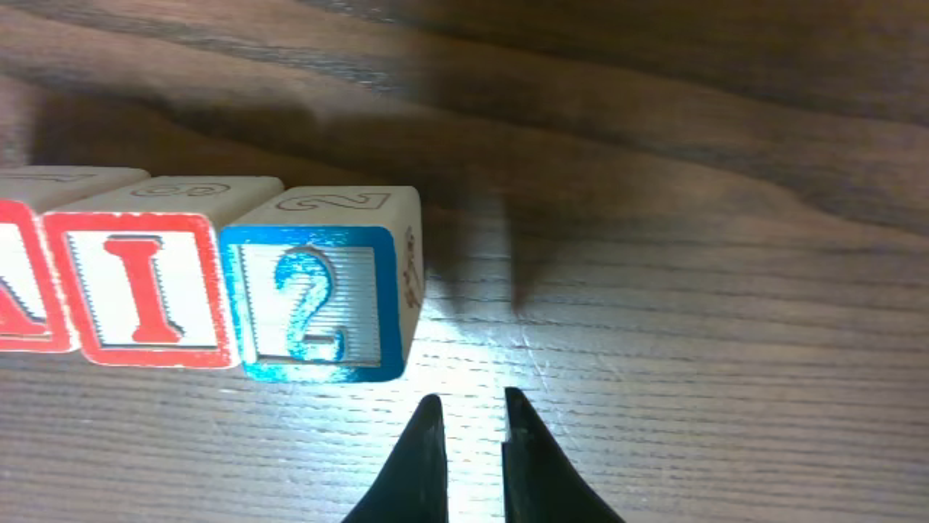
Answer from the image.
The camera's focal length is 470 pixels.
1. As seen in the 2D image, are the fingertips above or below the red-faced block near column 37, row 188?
below
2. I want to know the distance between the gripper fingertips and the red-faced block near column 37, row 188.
3.5 inches
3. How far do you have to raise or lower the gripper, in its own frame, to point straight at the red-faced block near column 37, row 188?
up: 1.9 inches
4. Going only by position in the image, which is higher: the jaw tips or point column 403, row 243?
point column 403, row 243
